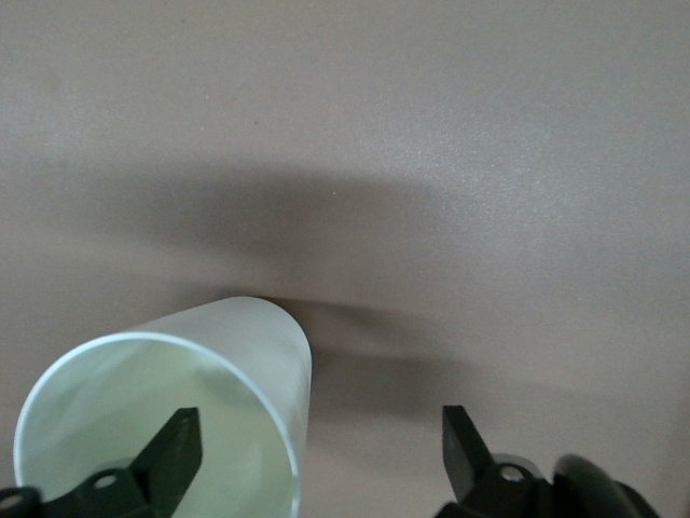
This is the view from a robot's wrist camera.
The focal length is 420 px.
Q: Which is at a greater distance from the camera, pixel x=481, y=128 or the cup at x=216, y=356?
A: Pixel x=481, y=128.
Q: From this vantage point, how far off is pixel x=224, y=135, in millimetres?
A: 169 millimetres.
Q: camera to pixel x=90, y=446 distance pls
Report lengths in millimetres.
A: 126 millimetres.
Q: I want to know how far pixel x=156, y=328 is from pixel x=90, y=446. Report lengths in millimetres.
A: 53 millimetres.
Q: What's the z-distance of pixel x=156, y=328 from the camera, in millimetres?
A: 106 millimetres.
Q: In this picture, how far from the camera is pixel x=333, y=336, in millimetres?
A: 178 millimetres.
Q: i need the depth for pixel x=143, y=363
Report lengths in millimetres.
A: 152 millimetres.
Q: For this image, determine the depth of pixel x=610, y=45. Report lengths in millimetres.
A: 154 millimetres.
